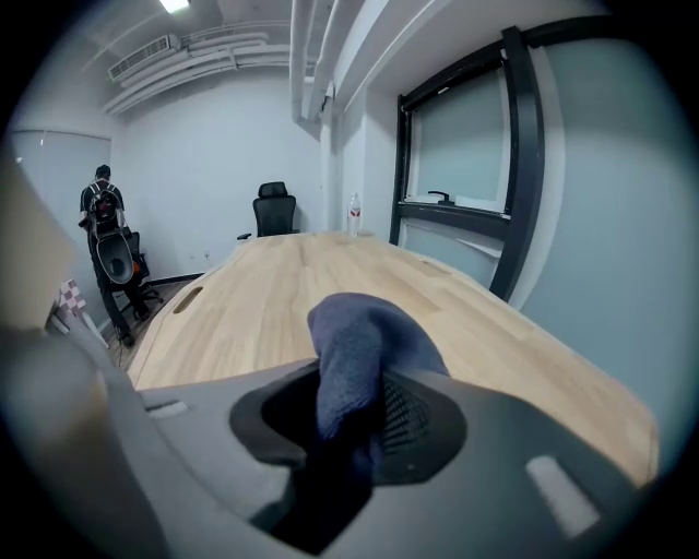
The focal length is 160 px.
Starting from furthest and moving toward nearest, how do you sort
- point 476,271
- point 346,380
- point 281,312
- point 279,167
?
point 279,167, point 476,271, point 281,312, point 346,380

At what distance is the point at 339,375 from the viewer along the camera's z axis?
0.078 m

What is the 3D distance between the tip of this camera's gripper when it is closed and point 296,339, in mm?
138

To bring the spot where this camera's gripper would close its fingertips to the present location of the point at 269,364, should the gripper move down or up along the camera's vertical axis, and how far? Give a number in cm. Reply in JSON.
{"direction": "down", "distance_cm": 5.4}

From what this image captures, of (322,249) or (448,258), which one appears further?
(448,258)

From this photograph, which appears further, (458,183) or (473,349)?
(458,183)

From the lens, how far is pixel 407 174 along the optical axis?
1083mm

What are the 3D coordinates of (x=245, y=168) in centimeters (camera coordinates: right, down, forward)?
(-128.2, -132.9, 160.0)

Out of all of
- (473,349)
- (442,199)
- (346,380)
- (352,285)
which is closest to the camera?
(346,380)

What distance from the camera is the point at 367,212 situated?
1.214m

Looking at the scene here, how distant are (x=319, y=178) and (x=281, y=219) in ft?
2.379

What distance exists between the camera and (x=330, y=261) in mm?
510

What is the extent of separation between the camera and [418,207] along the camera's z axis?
1.011 meters

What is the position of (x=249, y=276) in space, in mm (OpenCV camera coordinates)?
(-269, -2, 401)

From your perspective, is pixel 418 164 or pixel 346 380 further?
pixel 418 164

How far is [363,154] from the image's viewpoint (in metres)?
1.037

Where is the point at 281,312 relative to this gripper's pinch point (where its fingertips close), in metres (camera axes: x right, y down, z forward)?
(-0.113, 0.009, 0.166)

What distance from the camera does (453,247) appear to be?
0.828m

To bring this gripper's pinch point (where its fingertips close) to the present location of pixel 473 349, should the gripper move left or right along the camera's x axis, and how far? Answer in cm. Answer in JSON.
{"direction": "right", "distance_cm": 18.6}

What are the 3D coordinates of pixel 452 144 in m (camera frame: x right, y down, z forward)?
(0.577, -0.749, 0.691)

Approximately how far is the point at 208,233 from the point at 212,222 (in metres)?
0.165

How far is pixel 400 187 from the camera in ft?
3.750

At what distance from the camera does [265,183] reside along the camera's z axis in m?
1.658

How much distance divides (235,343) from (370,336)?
0.704 feet

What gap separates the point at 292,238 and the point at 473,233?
91.4cm

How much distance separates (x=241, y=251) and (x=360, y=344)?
2.417 ft

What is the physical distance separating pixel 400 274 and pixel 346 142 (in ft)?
5.339
